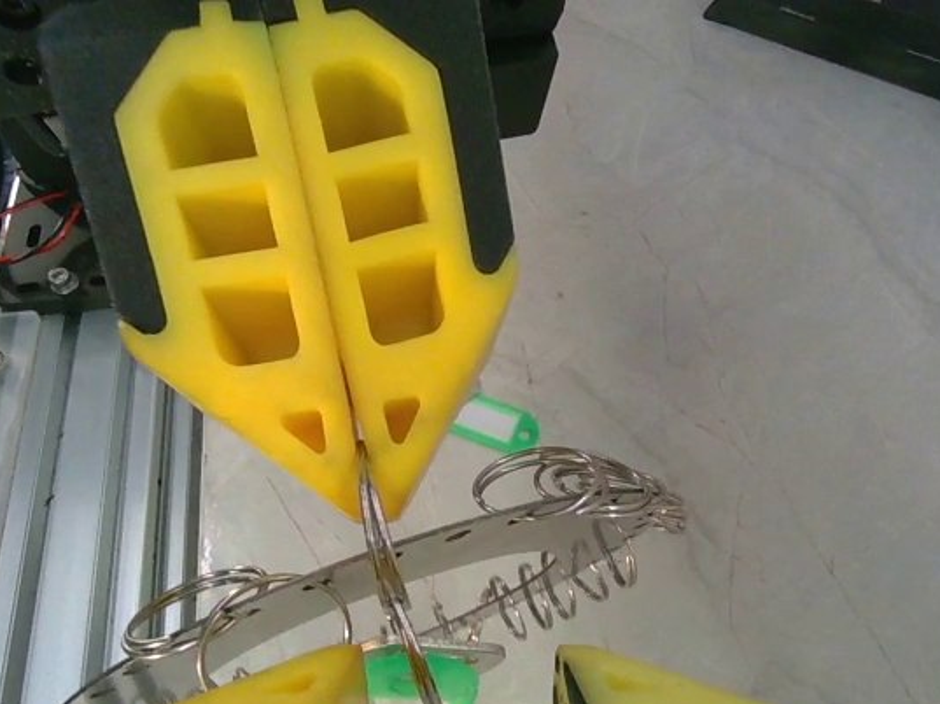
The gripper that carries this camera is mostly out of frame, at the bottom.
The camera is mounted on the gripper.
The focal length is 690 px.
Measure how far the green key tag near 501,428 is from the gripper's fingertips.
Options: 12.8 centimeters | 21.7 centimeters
21.7 centimeters

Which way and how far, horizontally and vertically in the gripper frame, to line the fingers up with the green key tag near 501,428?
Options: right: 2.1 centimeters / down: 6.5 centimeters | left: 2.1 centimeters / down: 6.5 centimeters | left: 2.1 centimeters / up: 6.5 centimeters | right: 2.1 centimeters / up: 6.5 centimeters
right: 2.1 centimeters / down: 6.5 centimeters

